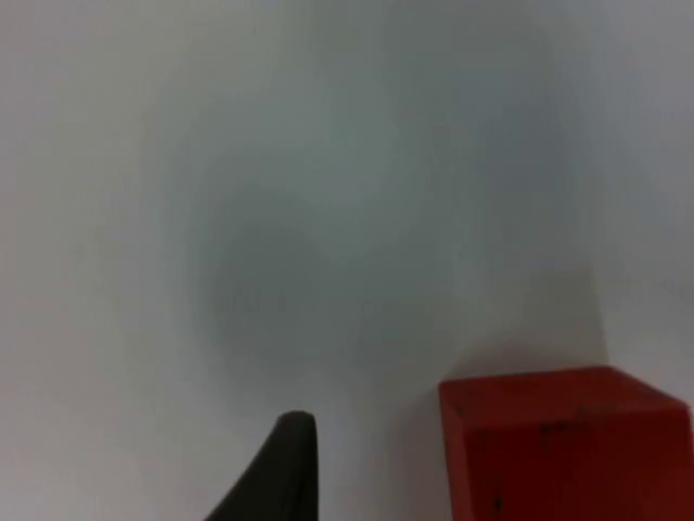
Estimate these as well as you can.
point (399,354) camera depth (centimetres) = 19.2
point (81,181) camera distance (centimetres) = 19.8
point (73,131) camera depth (centimetres) = 19.9
point (251,330) depth value (centimetres) = 19.4
lens-to-point (422,93) distance (centimetres) = 19.5
3D distance between point (399,354) and point (436,446) (centimetres) = 2.8
